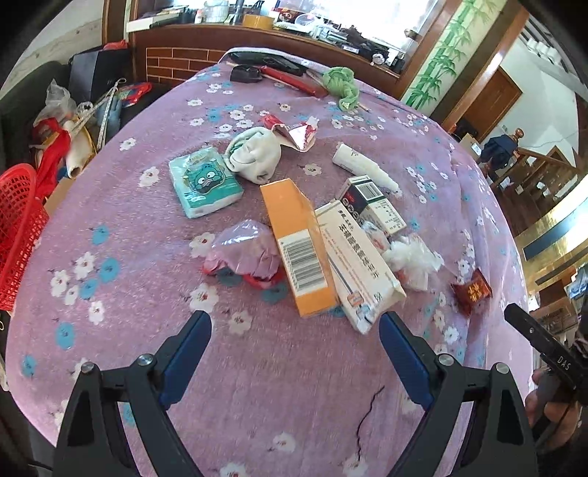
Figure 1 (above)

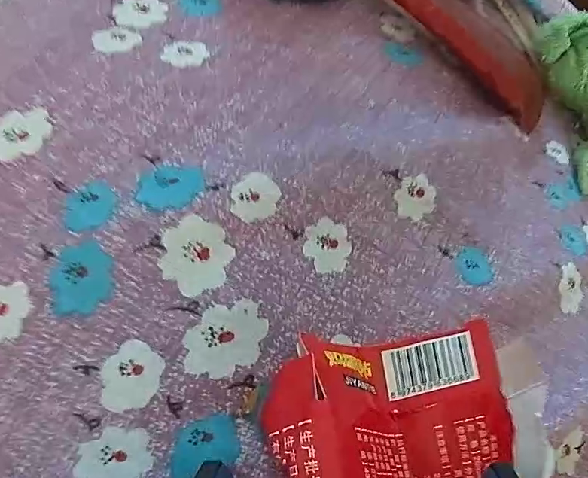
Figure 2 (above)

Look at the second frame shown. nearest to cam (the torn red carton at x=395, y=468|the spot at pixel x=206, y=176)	the torn red carton at x=395, y=468
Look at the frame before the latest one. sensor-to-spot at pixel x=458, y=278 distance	0.26 metres
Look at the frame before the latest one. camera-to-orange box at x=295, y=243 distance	0.16 metres
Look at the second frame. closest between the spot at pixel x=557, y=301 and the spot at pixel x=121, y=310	the spot at pixel x=121, y=310
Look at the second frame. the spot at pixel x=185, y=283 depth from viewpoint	0.14 metres
